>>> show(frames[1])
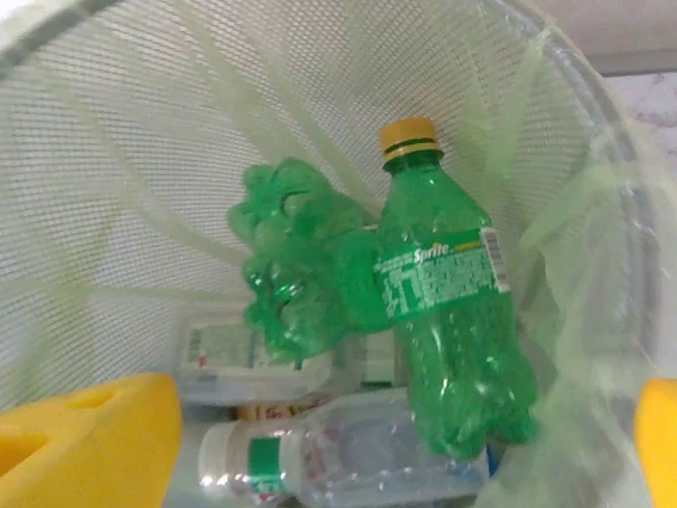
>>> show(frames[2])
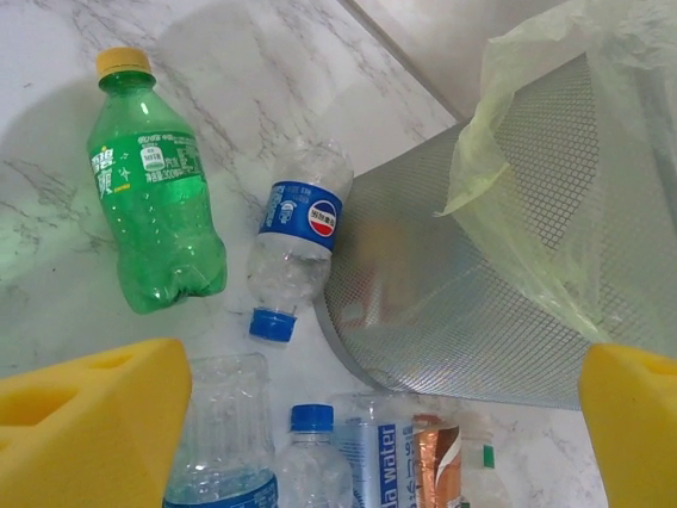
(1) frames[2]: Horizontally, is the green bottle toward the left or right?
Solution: left
